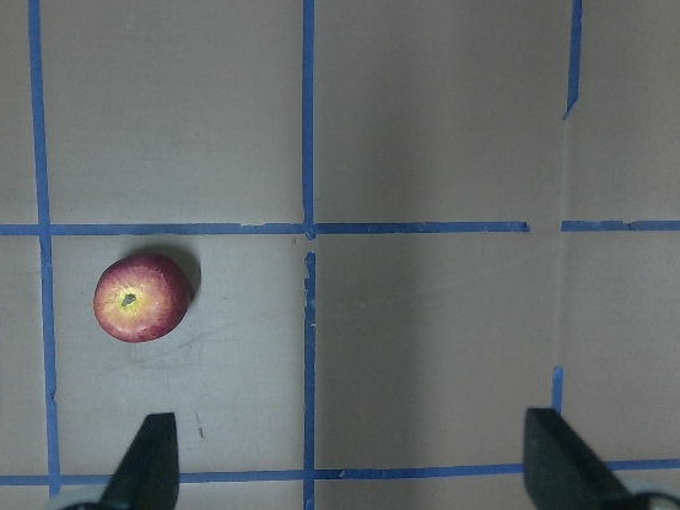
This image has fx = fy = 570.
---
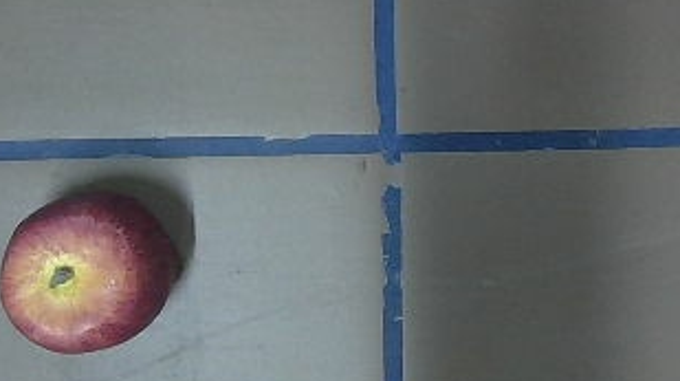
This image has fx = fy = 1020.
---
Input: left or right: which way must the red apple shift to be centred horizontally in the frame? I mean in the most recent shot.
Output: Right.
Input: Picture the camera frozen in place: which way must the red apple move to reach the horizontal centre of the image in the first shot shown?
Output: Right.
